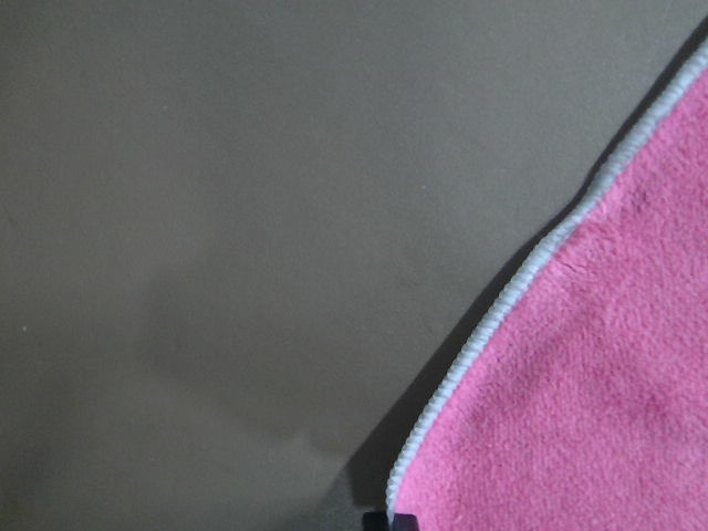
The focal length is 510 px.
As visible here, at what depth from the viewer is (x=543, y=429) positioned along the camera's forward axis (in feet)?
0.53

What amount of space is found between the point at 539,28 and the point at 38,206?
7.02 inches

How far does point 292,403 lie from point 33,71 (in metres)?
0.14

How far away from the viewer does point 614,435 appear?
0.16 metres

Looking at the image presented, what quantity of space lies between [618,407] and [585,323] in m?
0.03

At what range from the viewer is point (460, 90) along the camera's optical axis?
0.562 ft

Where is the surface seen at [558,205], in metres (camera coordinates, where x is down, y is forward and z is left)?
(-0.021, 0.171, -0.068)

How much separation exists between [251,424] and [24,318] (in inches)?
3.36

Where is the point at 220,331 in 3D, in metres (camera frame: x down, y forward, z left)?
(0.021, 0.174, 0.045)

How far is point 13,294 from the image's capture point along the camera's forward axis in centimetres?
17.5

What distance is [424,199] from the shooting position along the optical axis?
0.565ft

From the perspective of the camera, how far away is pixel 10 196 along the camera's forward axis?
0.17 metres

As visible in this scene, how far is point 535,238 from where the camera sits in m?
0.17

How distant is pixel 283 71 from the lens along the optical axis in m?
0.17

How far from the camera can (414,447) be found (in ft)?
0.53

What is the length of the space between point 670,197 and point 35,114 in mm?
211

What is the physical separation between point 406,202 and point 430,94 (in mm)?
37

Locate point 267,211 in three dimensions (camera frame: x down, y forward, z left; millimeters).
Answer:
(-19, 173, 29)
